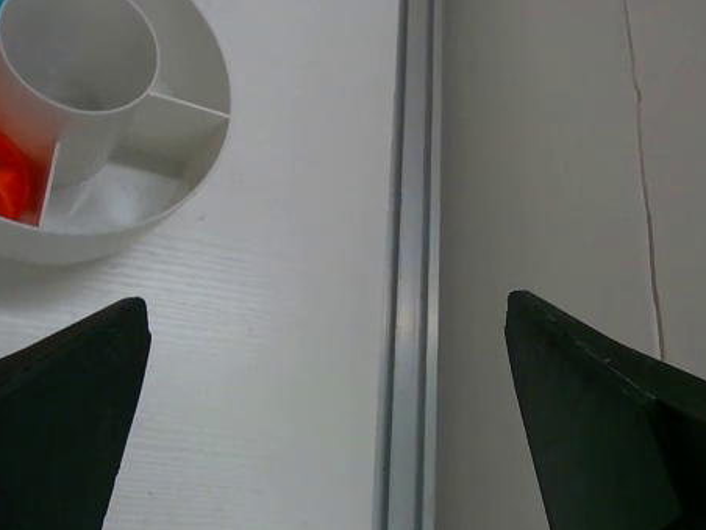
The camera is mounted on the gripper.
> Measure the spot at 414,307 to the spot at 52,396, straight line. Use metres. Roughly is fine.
approximately 0.39 metres
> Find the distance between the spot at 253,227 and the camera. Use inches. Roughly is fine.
approximately 16 inches
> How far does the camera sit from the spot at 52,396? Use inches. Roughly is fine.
approximately 4 inches
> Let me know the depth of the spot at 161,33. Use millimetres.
approximately 306 millimetres
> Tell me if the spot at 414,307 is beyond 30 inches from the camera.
no
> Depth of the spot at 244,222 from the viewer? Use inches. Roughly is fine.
approximately 16 inches
